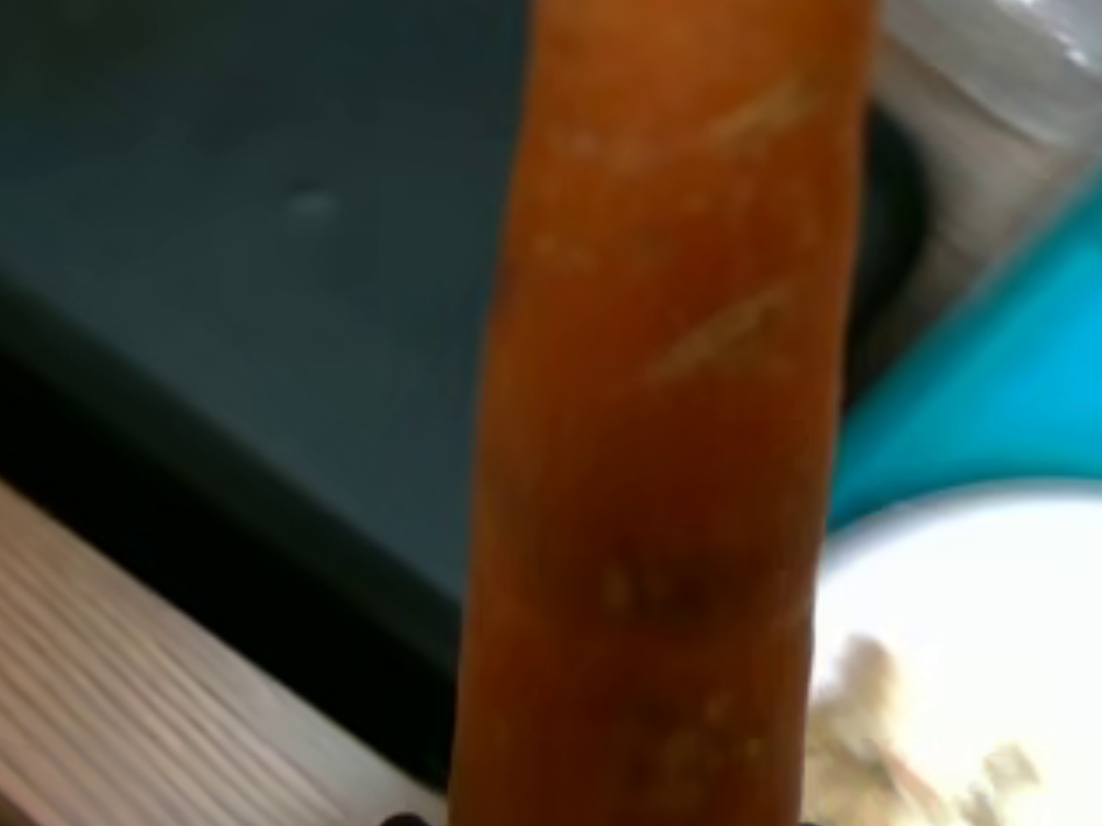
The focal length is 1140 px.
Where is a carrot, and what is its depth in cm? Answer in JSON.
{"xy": [683, 197], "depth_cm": 7.2}
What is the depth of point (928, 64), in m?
0.257
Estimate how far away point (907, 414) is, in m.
0.267
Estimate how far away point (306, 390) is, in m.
0.293
